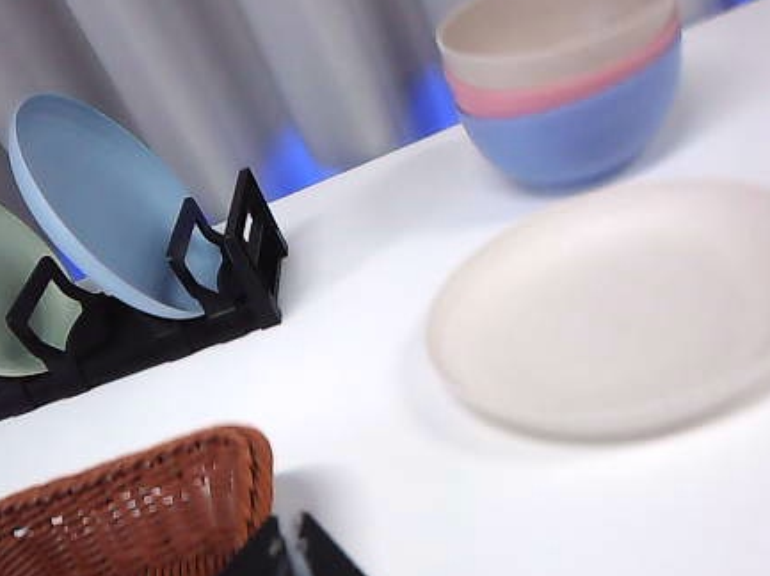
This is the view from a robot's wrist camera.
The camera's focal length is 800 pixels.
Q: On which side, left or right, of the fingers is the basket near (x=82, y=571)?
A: It's left for the basket near (x=82, y=571).
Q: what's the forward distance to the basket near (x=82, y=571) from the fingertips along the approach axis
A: Approx. 10 inches.
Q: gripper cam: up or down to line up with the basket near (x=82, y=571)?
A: It's down.
